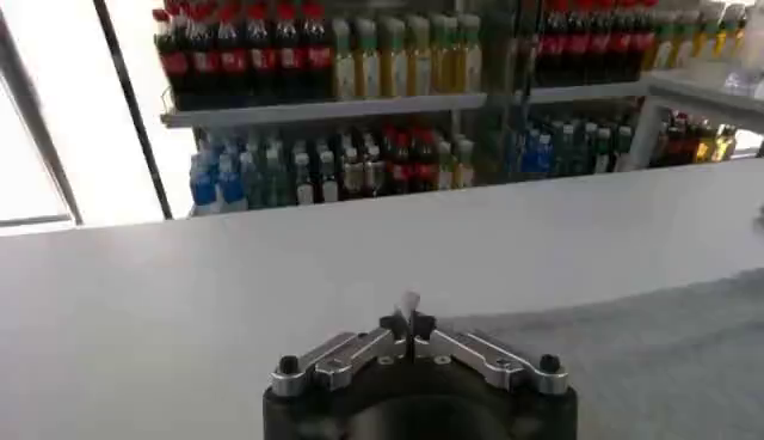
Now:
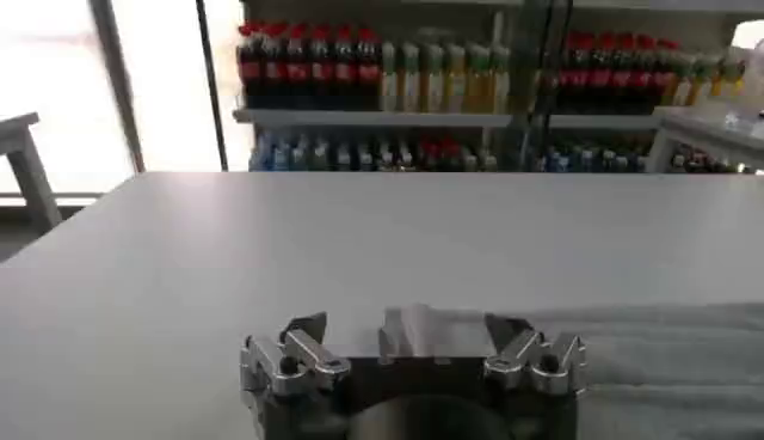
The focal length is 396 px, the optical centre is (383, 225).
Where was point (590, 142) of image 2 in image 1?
[570, 116]
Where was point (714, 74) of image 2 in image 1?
[694, 31]
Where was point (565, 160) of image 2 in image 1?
[545, 138]
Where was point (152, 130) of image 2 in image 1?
[73, 142]
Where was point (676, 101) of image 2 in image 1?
[657, 63]
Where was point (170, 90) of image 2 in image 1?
[87, 92]
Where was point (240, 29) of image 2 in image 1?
[155, 13]
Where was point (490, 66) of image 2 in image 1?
[458, 38]
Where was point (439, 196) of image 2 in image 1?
[440, 234]
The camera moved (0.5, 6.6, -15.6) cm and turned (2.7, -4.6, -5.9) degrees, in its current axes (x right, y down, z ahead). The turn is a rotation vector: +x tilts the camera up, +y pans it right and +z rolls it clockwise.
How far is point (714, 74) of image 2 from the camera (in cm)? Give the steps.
In image 1: (694, 31)
Lens distortion: small
With the camera's turn undone = (694, 31) rotated by (-2.7, 4.6, 5.9) degrees = (761, 77)
Parallax in x = 761 - 714 = 47 px
Pixels from centre = 761 - 383 = 378 px
Depth = (focal length × move right - pixels from centre × move ahead) / parallax = (396 × 0.5 - 378 × (-15.6)) / 47 = (198 - (-5896.8)) / 47 = 6094.8 / 47 = 129.7 cm
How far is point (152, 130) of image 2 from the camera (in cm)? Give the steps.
In image 1: (73, 142)
Lens distortion: small
With the camera's turn undone = (73, 142) rotated by (-2.7, 4.6, 5.9) degrees = (132, 138)
Parallax in x = 132 - 152 = -20 px
Pixels from centre = 132 - 383 = -251 px
Depth = (focal length × move right - pixels from centre × move ahead) / parallax = (396 × 0.5 - (-251) × (-15.6)) / (-20) = (198 - 3915.6) / (-20) = -3717.6 / (-20) = 185.9 cm
